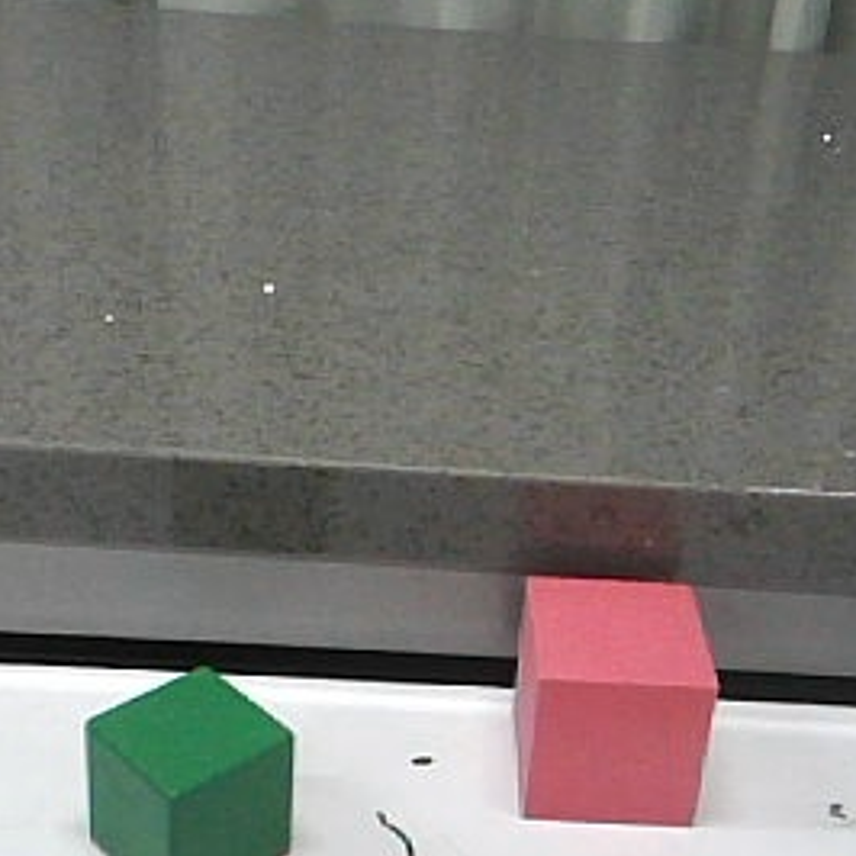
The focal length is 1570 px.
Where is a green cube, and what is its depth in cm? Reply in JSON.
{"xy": [185, 790], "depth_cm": 47.9}
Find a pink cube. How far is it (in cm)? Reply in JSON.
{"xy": [619, 699], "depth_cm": 52.3}
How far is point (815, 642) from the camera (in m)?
0.603
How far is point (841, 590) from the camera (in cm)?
59.0
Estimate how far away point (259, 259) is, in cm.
73.0
